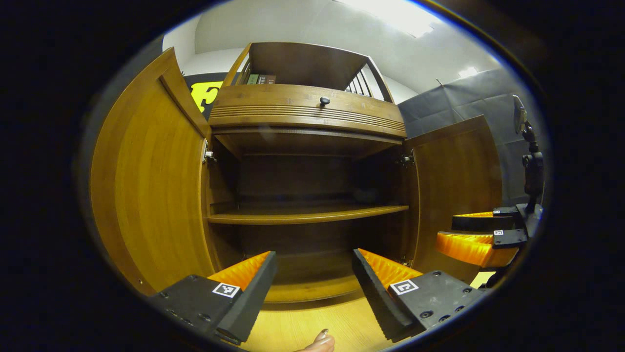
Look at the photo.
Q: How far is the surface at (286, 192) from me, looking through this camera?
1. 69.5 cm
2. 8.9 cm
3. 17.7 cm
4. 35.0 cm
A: 1
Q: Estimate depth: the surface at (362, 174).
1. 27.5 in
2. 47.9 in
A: 1
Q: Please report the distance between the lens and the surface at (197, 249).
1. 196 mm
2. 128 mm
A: 1
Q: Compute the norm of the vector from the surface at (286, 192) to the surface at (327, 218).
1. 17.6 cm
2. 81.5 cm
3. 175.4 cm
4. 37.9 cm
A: 4
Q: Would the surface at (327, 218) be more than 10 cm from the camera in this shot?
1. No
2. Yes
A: 2
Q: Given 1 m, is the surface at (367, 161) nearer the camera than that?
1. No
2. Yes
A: 2
